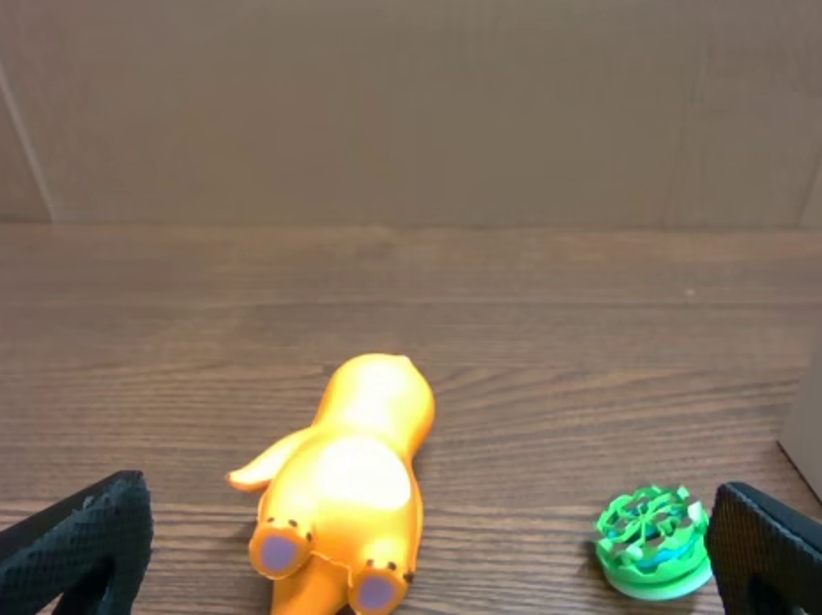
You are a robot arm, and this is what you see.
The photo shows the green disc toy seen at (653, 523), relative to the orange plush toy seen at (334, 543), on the right.
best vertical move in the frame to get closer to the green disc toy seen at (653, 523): down
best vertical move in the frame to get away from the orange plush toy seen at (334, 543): up
